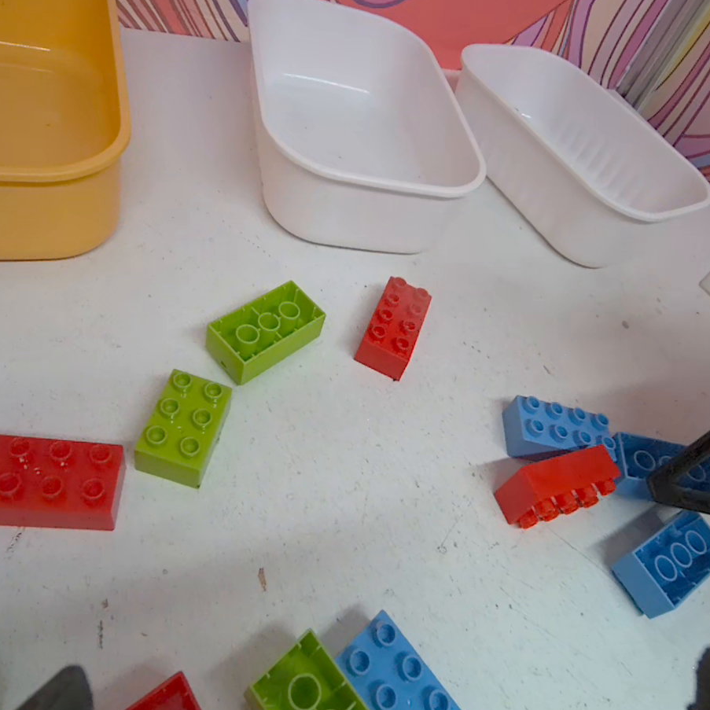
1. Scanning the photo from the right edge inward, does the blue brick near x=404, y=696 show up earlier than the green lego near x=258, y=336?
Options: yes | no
yes
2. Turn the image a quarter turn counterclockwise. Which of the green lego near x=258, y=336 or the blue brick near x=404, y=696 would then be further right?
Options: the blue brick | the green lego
the blue brick
